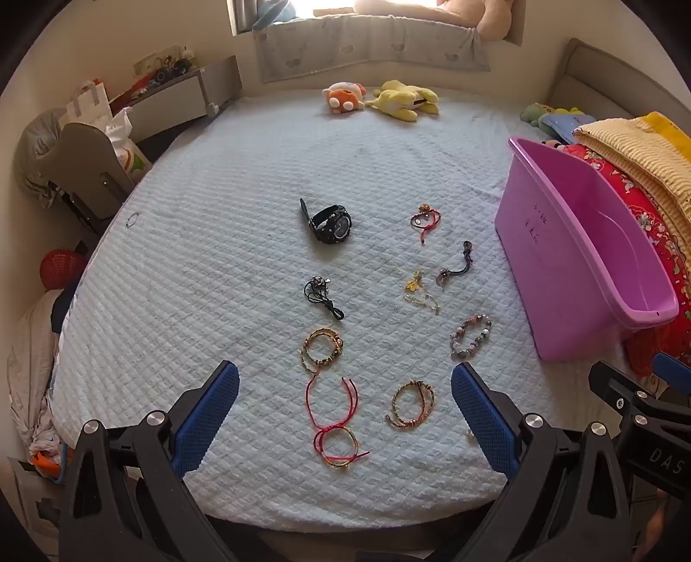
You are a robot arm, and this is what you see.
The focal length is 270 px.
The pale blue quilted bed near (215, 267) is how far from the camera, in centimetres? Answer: The depth is 42.9 cm.
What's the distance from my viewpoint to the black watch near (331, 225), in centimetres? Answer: The camera is 41.8 cm from the black watch near (331, 225).
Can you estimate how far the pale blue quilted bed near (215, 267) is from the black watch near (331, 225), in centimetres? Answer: Best guess: 21.7 cm.
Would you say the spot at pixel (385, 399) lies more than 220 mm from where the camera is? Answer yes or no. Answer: yes
